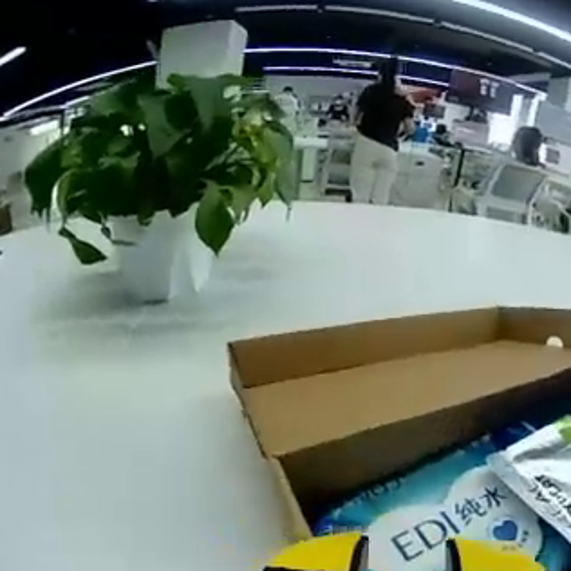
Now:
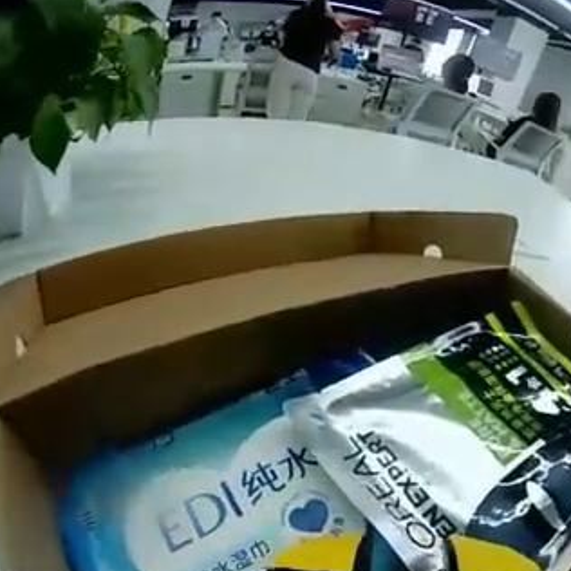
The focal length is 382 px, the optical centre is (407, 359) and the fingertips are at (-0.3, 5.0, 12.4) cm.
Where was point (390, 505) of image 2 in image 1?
[561, 519]
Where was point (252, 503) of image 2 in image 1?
[465, 524]
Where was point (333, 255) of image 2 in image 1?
[477, 343]
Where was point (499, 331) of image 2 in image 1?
out of view
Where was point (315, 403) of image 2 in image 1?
[504, 457]
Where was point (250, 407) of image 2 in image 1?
[456, 461]
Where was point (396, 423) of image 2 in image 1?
[557, 469]
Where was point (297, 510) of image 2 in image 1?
[497, 527]
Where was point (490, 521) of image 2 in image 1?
out of view
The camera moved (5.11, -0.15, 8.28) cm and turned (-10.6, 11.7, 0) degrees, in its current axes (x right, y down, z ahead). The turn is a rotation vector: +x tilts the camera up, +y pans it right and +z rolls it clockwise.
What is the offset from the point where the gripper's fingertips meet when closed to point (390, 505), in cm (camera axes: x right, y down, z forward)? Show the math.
Same point in image 1: (561, 519)
Lens distortion: too large to triangulate
Estimated depth ≈ 13.3 cm
Right of the camera ≈ -0.6 cm
Down from the camera ≈ 5.4 cm
From the fingertips = (right, down, depth) − fingertips = (-0.6, 5.4, 13.3) − (-0.3, 5.0, 12.4) = (-0.3, 0.4, 0.9) cm
If I closed now, would that point be between the fingertips? maybe
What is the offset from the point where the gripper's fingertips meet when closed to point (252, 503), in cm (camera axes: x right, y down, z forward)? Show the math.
Same point in image 1: (465, 524)
Lens distortion: too large to triangulate
Estimated depth ≈ 13.3 cm
Right of the camera ≈ -6.1 cm
Down from the camera ≈ 5.6 cm
From the fingertips = (right, down, depth) − fingertips = (-6.1, 5.6, 13.3) − (-0.3, 5.0, 12.4) = (-5.8, 0.6, 0.9) cm
If I closed now, would that point be between the fingertips? no
